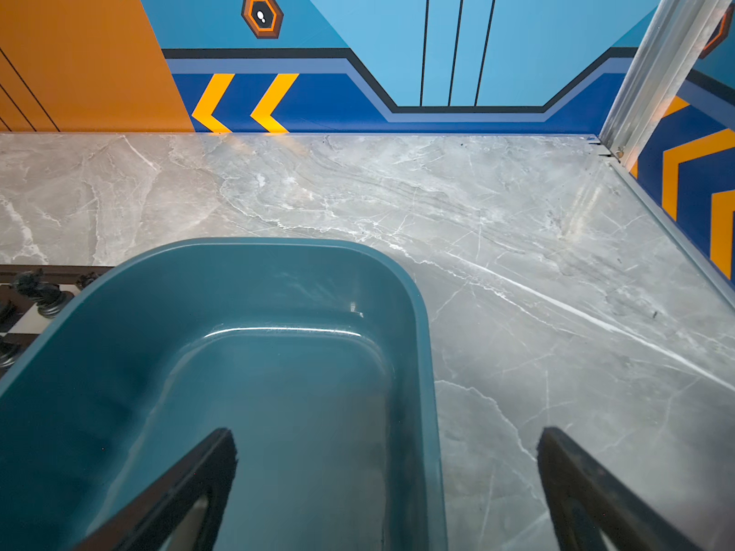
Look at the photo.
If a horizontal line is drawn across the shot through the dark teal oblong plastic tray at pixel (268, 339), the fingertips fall below it.
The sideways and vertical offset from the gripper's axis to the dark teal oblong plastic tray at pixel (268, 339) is 7.2 cm left and 4.0 cm down.
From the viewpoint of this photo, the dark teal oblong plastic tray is 19.7 cm away.
